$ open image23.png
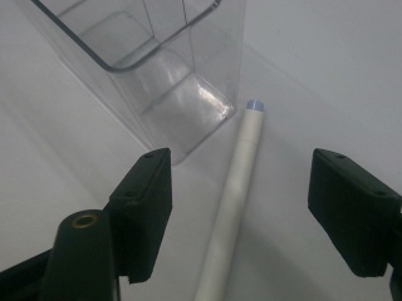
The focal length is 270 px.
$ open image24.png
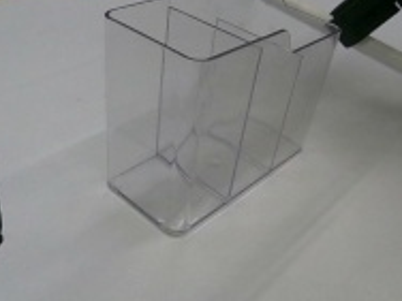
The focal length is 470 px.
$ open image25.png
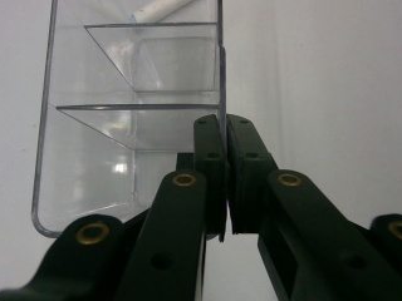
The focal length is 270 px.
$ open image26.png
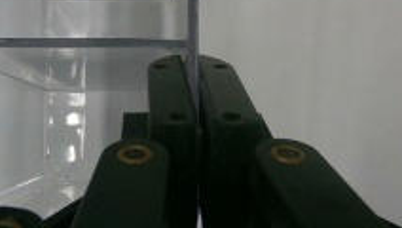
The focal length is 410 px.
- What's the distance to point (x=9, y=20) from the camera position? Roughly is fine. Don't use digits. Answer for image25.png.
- nine inches
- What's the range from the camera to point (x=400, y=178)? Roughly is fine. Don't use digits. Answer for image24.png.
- twelve inches
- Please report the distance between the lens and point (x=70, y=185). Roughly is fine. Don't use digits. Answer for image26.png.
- eight inches
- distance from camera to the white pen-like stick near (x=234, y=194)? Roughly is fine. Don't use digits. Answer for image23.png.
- six inches
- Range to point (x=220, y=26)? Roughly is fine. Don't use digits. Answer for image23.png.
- four inches
